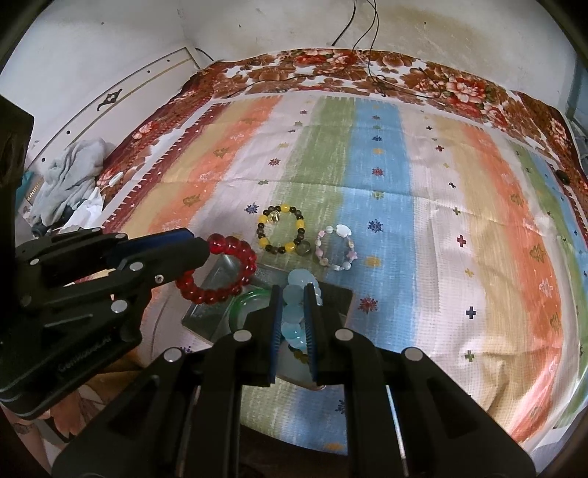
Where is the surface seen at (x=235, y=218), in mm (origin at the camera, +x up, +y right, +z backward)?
(31, -92, -345)

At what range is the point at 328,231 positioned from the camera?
0.31 m

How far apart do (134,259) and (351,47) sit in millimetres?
1124

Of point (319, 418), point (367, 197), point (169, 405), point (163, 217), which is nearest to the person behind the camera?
point (169, 405)

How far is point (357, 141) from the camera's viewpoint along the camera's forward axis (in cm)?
42.5

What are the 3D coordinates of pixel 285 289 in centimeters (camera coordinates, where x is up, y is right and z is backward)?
(-2.9, -0.5, -12.5)

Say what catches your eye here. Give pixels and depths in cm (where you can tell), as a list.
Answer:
- tray (209,313)
- bed (459,205): 30.4 cm

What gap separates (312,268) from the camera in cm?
28.3

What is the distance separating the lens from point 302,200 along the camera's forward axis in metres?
0.35

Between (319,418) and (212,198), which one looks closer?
(319,418)

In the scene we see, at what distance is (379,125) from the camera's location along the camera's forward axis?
0.46 m

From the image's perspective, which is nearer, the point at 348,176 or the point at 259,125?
the point at 348,176

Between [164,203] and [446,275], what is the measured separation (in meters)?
0.50

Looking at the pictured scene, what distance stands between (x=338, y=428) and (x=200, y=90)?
3.742ft

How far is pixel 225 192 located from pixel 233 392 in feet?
1.20

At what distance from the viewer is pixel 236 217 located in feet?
1.13

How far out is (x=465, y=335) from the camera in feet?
0.63

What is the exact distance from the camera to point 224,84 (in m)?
0.76
